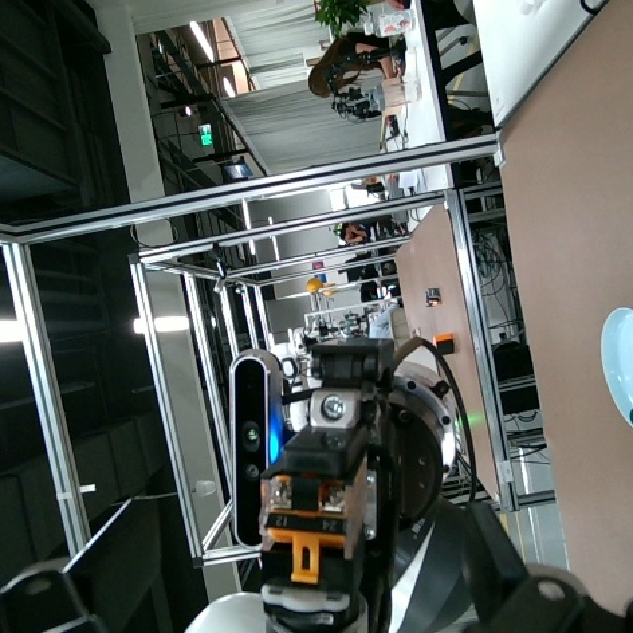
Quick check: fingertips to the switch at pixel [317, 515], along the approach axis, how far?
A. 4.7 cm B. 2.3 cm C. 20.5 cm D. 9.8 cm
A
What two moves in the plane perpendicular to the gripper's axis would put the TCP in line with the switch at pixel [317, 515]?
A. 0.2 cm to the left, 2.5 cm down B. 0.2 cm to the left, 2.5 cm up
A
